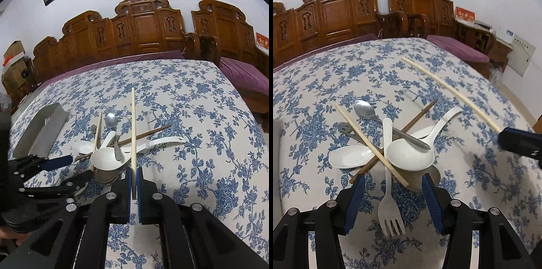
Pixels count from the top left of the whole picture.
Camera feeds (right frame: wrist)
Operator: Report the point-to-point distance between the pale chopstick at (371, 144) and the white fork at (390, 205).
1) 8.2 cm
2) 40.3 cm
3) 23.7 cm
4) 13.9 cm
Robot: 1
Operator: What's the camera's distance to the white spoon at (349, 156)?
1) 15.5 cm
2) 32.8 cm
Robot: 1
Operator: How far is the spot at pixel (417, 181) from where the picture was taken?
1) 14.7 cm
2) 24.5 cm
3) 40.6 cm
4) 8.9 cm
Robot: 1
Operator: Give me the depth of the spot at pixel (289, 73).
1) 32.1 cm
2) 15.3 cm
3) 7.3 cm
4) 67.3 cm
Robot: 1
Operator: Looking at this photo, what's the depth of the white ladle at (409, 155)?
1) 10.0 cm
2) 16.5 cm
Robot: 2
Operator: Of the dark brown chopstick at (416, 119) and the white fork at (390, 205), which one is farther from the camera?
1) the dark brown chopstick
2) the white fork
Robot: 1
